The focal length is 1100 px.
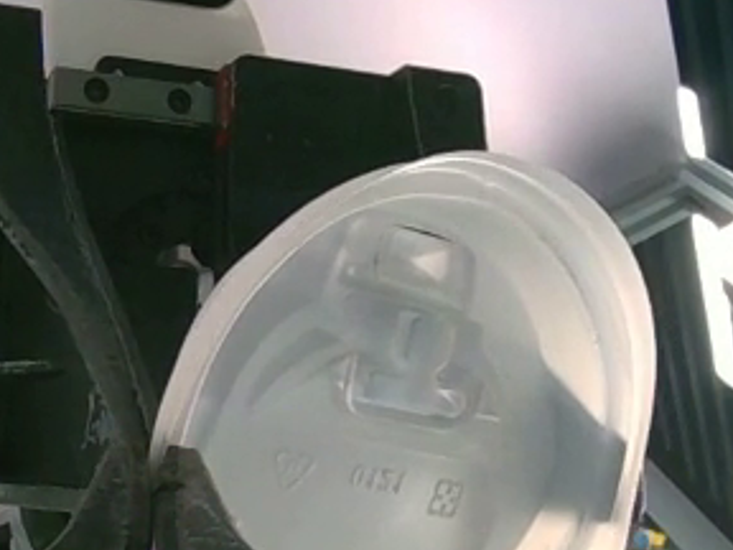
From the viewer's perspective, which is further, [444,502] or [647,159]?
[647,159]

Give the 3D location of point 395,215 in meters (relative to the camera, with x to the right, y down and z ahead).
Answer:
(0.003, -0.009, 0.163)

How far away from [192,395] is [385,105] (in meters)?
0.14

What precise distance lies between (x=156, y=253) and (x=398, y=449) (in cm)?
9.7

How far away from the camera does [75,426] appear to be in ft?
0.65

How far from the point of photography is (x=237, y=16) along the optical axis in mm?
277

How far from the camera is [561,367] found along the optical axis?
0.18 meters

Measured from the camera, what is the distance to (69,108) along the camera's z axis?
0.780 ft

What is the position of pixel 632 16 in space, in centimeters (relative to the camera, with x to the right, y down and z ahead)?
(18.6, -18.6, 85.0)

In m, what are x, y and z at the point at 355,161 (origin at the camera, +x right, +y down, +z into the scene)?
(-0.004, -0.027, 0.264)

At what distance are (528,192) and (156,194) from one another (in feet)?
0.37

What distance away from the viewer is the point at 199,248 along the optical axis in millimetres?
255

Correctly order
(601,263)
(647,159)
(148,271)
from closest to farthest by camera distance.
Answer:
(601,263) < (148,271) < (647,159)

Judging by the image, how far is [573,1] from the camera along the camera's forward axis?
0.82 metres

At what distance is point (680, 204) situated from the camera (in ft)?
3.05

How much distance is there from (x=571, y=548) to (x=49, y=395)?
0.10 metres

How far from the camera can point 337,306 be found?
16.5 cm

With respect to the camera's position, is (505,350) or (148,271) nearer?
(505,350)

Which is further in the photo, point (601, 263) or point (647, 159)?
point (647, 159)

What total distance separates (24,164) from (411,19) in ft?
1.96

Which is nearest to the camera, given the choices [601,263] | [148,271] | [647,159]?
[601,263]

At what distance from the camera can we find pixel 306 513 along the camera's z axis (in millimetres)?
169
